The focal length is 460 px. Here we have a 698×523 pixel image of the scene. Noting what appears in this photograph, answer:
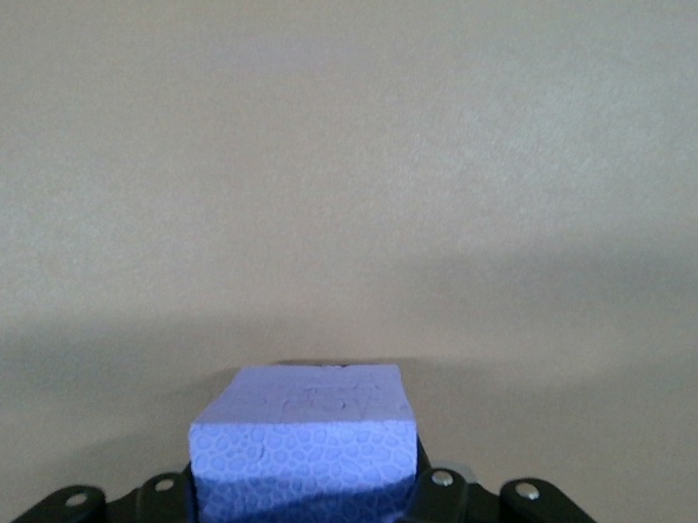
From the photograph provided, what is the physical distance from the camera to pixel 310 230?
18.3 centimetres

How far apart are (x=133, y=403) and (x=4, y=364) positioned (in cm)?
5.3

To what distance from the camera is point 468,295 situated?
18.6cm

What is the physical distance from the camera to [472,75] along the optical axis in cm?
18.4

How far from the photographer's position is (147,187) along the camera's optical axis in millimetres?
179

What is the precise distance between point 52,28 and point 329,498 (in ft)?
0.646

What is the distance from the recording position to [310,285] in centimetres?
18.3

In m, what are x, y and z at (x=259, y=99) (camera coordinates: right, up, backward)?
(-0.035, 0.064, -0.181)

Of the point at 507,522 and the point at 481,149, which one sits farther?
the point at 481,149

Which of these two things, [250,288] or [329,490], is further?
[250,288]

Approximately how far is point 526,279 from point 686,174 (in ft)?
0.264

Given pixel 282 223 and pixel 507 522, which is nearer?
pixel 507 522

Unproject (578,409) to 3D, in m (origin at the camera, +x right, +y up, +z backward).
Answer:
(0.096, -0.062, -0.189)

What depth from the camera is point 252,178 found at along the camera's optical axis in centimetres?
18.1

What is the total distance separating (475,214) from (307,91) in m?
0.084

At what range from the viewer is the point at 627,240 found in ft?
0.618

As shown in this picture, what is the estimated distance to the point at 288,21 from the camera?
180 mm

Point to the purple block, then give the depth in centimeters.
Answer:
[305, 448], 11.5 centimeters
